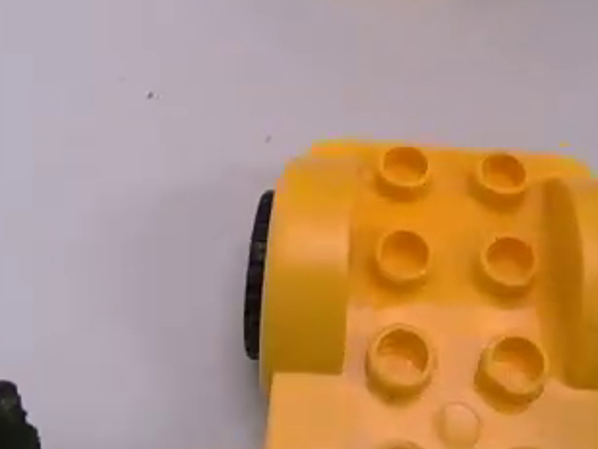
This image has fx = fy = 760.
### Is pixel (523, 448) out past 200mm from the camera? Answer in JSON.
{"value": false}

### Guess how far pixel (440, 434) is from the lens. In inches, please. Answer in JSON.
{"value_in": 4.0}

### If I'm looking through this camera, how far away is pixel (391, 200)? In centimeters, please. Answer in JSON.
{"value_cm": 12.0}

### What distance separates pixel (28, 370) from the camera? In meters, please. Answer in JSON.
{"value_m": 0.130}

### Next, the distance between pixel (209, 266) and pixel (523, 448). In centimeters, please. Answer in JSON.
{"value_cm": 6.5}

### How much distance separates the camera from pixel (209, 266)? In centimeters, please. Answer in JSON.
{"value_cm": 13.9}

